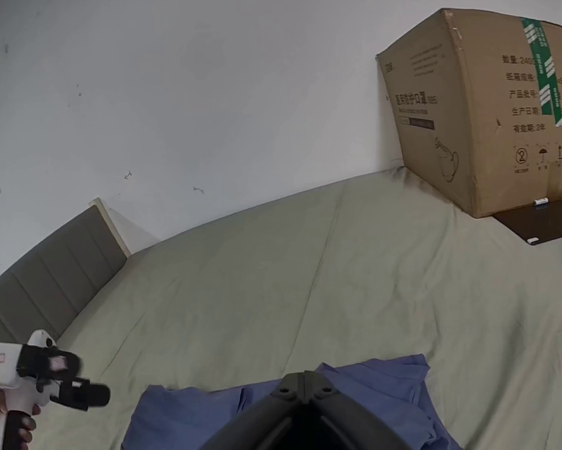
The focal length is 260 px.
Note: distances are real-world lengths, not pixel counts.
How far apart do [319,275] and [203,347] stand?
0.900ft

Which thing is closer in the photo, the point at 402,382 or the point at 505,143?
the point at 402,382

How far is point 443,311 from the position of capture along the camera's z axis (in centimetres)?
33.1

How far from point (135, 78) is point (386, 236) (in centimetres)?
124.8

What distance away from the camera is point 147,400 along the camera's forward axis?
1.115 ft

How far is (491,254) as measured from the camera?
15.49 inches

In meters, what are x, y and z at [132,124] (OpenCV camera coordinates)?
(-0.707, -0.503, 1.098)

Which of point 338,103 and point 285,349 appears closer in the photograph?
point 285,349

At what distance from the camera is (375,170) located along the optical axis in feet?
3.622

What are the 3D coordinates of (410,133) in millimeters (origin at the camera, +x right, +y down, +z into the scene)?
(462, -349, 859)

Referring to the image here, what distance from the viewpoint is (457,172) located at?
57.8cm

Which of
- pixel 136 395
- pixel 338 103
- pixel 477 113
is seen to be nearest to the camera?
pixel 136 395

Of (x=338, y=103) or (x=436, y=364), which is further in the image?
(x=338, y=103)

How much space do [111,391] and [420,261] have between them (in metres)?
0.692

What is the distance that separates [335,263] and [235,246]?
0.388 metres

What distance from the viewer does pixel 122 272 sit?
3.710 ft

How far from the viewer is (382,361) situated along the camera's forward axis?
11.42 inches

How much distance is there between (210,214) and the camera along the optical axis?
125.4cm

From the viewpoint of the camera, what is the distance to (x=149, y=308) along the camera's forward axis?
67.6 cm

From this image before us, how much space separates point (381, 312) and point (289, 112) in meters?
0.910

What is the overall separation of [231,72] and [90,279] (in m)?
1.116

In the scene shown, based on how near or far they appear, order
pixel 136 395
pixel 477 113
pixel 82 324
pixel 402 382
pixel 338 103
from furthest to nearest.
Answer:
pixel 338 103, pixel 82 324, pixel 477 113, pixel 136 395, pixel 402 382

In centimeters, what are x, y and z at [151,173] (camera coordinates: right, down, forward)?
(-63.2, -26.8, 119.2)
